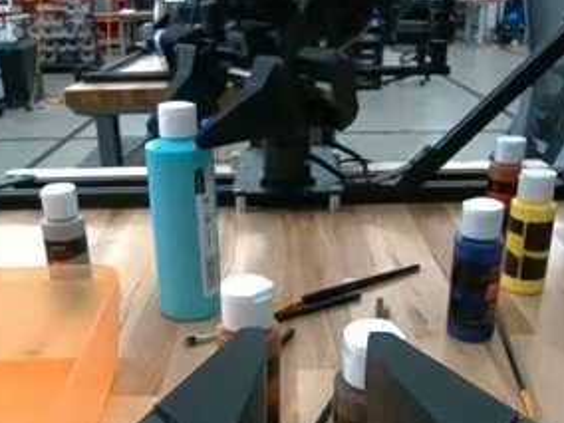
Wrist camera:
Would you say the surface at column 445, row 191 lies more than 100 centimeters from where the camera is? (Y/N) N
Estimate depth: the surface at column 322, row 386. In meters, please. 0.36 meters
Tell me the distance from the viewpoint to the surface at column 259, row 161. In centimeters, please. 74 centimeters
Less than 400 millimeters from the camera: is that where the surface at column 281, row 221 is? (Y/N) N
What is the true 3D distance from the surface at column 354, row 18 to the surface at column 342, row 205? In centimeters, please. 24 centimeters
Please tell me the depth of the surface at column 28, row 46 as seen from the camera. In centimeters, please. 386 centimeters
